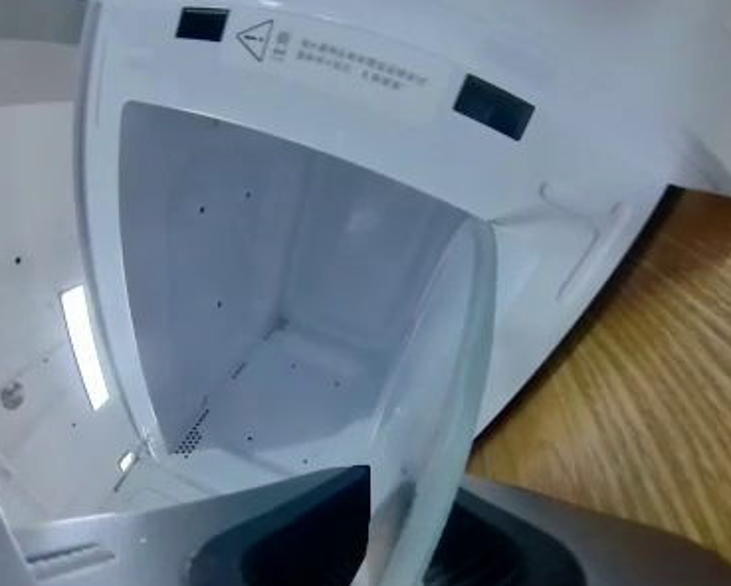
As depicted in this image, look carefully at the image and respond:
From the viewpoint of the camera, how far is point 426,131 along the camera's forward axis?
0.278ft

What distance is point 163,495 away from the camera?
0.20 metres

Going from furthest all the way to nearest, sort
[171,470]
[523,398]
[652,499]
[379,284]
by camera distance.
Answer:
[379,284], [171,470], [523,398], [652,499]

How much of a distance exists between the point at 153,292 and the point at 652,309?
0.25 meters

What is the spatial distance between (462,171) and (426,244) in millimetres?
279

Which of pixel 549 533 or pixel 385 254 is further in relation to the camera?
pixel 385 254

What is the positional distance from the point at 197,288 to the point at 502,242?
23.5cm

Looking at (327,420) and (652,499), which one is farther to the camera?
(327,420)

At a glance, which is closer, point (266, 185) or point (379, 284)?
point (266, 185)

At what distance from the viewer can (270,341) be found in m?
0.41

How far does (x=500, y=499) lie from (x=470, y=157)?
0.10m

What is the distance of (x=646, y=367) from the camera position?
0.07 metres

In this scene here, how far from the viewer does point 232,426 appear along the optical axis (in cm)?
28.6

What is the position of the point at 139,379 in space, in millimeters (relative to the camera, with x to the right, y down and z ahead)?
(-158, 55, 179)

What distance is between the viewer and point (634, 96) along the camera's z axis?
2.43 inches

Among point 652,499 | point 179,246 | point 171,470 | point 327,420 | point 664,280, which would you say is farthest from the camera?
point 327,420

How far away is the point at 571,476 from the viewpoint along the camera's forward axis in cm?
8.3

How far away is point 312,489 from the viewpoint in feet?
0.26

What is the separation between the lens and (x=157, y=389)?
0.20 metres

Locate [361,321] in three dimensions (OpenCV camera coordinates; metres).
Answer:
(-0.006, 0.041, 0.433)

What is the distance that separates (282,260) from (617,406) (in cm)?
37.6

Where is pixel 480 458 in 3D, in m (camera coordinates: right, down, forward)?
(0.066, 0.096, 0.150)

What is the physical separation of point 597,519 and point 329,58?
0.15m
